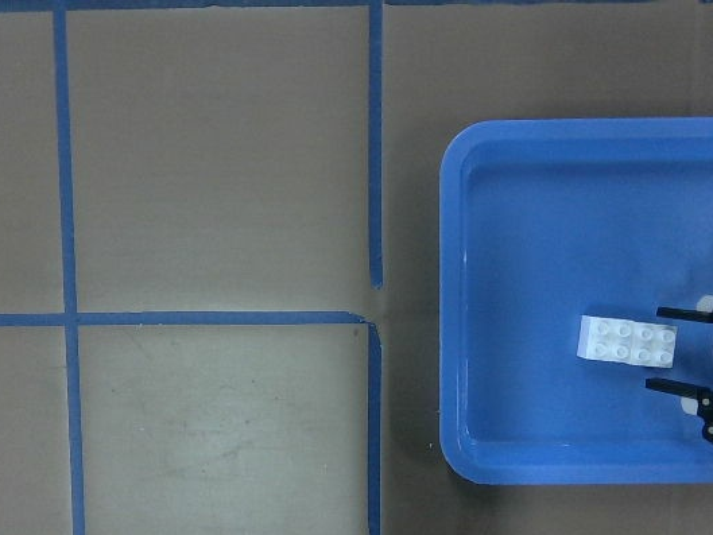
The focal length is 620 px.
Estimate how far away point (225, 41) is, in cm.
47.8
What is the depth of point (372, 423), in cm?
49.9
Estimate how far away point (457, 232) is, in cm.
45.4
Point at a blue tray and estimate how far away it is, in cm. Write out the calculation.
Location: (574, 218)
Endpoints: (599, 120), (599, 483)
Size in pixels = 483 - 120 = 363 px
Actual size ≈ 26.4 cm
Depth = focal length · actual size / size in pixels = 620 · 26.4 / 363 = 45.1 cm
